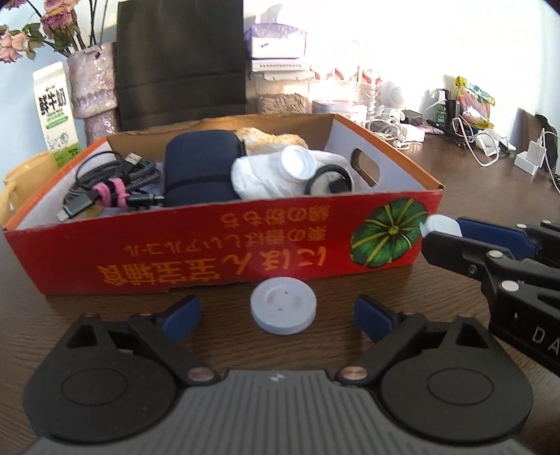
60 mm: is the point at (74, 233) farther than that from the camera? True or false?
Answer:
true
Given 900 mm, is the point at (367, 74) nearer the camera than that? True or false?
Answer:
true
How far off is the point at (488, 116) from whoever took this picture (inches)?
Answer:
23.2 in
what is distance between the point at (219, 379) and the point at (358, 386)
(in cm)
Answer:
3.4 cm
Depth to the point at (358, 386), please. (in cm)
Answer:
5.4 cm
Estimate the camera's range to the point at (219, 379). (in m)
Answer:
0.057 m
